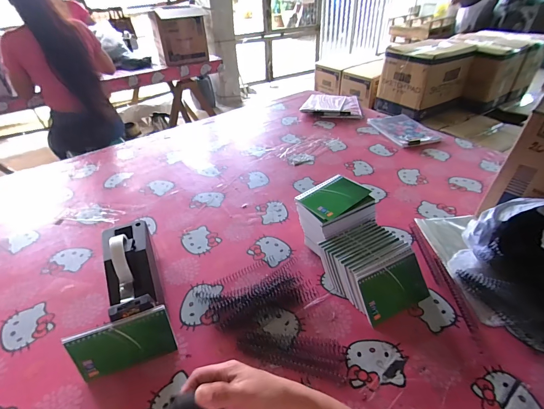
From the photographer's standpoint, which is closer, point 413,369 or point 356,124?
point 413,369

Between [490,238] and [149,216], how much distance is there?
72.2cm

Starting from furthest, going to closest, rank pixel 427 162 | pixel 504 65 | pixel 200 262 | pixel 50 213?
pixel 504 65 > pixel 427 162 > pixel 50 213 > pixel 200 262

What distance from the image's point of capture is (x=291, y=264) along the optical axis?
1.936 ft

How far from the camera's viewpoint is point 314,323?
1.622 feet

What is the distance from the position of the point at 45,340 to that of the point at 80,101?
1.36 metres

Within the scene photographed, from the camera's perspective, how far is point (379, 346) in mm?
463

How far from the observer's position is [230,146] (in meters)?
0.99

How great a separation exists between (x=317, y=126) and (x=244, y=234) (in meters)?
0.61

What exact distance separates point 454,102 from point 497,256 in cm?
174.7

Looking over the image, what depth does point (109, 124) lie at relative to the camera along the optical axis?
1602 millimetres

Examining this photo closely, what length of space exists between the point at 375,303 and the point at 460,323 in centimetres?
13.7

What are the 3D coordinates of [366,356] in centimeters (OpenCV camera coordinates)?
(14.1, 22.7, 45.1)

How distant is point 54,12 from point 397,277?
67.29 inches

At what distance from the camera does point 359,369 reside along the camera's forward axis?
0.44 m

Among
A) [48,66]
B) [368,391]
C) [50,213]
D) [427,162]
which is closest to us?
[368,391]

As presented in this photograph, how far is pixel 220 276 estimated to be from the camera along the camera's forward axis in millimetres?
577

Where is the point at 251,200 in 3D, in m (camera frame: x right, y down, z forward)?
(-0.051, -0.009, 0.757)

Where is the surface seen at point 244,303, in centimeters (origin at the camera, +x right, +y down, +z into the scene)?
(-4.7, 16.9, 51.9)

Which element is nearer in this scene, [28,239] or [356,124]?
[28,239]

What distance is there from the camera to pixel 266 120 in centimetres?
116.8

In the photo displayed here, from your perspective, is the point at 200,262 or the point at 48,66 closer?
the point at 200,262

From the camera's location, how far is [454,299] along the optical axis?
0.52m
